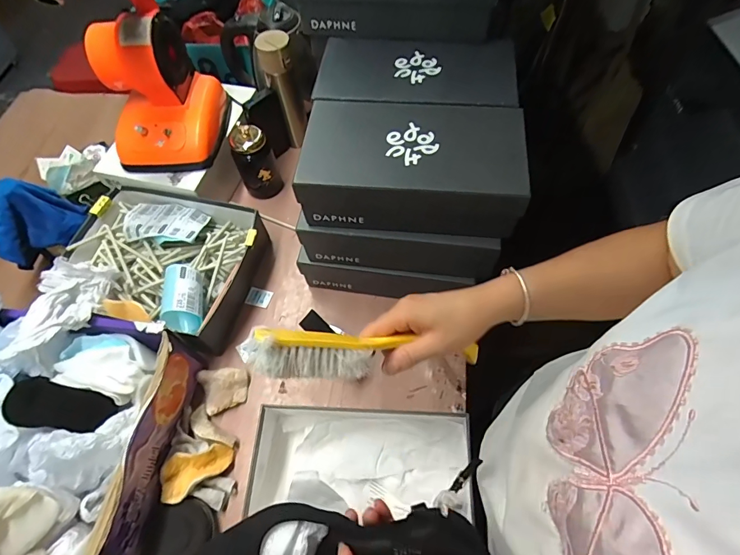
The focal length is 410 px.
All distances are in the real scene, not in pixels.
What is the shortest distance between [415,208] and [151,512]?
21.76 inches

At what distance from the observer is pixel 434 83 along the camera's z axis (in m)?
0.621

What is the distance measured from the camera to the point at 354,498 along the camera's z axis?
59.3cm

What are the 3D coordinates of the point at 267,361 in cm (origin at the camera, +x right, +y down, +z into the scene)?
(-8.0, 6.6, 32.0)

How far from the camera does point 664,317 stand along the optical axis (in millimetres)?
276

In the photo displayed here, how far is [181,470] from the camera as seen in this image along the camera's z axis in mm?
596

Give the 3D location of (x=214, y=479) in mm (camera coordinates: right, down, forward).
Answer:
(-231, 300, 610)

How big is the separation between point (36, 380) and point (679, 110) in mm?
1191

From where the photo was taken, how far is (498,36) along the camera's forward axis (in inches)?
26.40

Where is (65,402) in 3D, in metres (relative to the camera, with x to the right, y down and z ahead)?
(-0.405, 0.166, 0.546)

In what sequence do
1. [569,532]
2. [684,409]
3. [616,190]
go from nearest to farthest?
[684,409]
[569,532]
[616,190]

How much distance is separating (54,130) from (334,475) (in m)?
1.083

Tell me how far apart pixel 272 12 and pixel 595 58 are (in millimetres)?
672

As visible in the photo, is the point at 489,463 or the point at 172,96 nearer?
the point at 489,463

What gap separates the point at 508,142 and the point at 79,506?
2.371ft

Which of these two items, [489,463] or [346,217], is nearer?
[489,463]

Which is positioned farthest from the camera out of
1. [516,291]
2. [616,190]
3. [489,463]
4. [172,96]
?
[616,190]

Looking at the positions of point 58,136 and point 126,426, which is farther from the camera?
point 58,136

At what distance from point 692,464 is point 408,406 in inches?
18.34

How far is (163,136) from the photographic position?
0.737 metres

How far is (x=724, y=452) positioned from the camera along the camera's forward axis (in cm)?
21.0

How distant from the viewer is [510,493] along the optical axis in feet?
1.298

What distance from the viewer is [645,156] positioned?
2.954 ft
